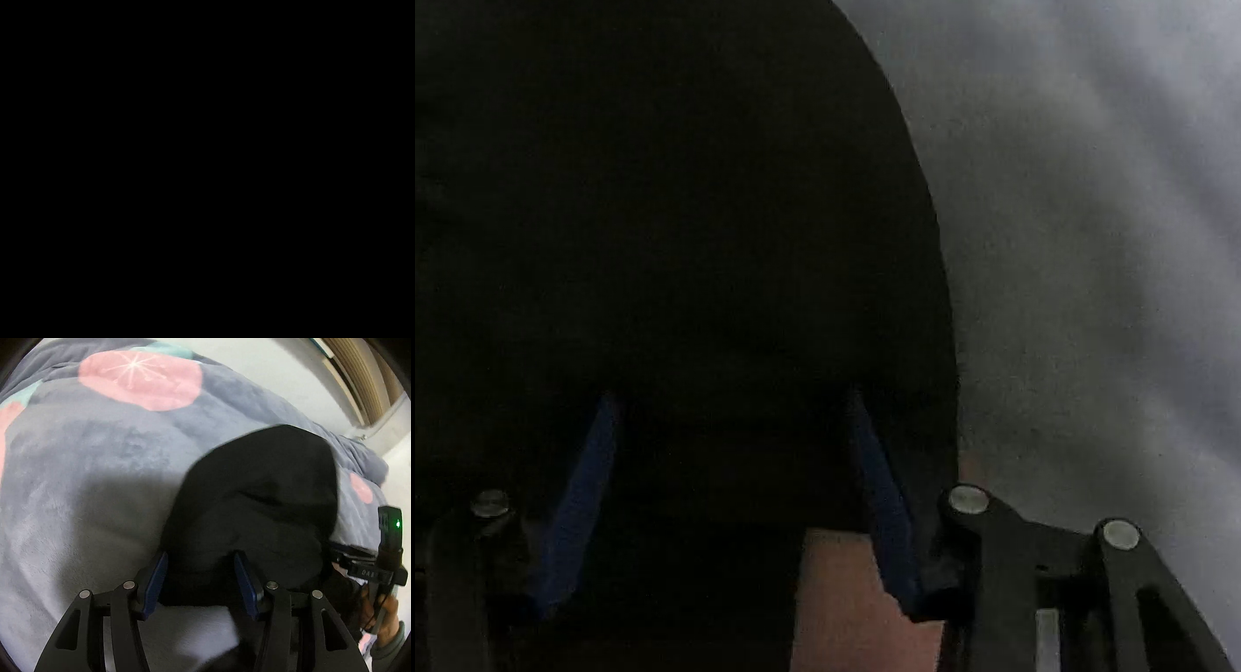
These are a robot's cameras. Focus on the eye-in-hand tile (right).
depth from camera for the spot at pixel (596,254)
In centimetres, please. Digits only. 11.3
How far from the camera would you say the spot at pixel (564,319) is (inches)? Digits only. 4.6
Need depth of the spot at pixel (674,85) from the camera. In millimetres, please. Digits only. 104
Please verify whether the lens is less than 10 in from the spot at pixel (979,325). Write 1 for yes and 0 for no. 1
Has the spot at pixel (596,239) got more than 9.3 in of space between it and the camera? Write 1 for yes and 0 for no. 0
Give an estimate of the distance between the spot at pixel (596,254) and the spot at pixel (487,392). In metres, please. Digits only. 0.047
